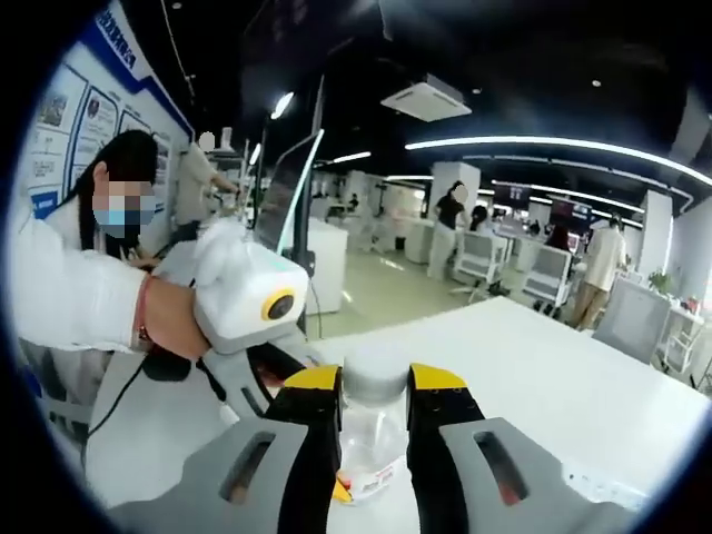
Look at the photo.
[request] For this image, determine the depth of the stand near [304, 228]. (in millimeters) A rough figure will do. Number only.
[reply] 509
[request] Compute the depth of the cap near [375, 373] in camera coordinates. (in millimeters) A rough figure will do. Number only.
[reply] 99
[request] The spot at pixel [326, 253] is how far from the camera, in millimeters? A rough figure will do. Number only.
[reply] 1843
[request] What's the camera's distance to the spot at pixel [373, 359], in millimeters? A rough figure will do. Number only.
[reply] 109
[request] Farther one, the spot at pixel [313, 151] or the spot at pixel [347, 278]?
[reply] spot at pixel [347, 278]
[request] Which is at a greater distance from the camera, the spot at pixel [340, 198] or the spot at pixel [355, 338]?
[reply] spot at pixel [340, 198]
